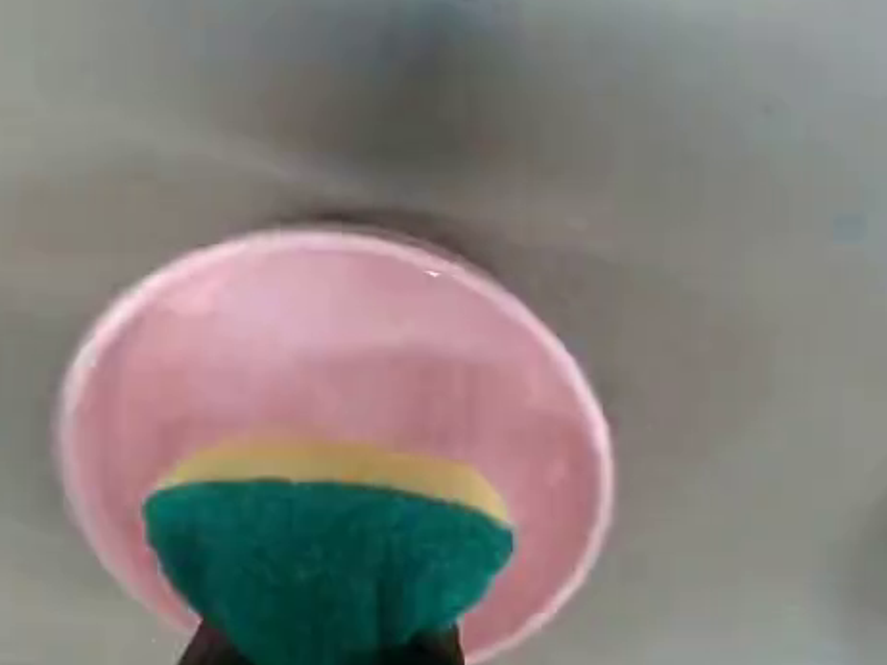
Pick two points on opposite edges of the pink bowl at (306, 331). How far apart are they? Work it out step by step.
Real span ≈ 12.9 cm
Edge pixels: (59, 403), (610, 470)
Span in the image = √((610 − 59)² + (470 − 403)²) = 555 px
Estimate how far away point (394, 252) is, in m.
0.15
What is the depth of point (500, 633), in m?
0.20
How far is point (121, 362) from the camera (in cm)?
18.8
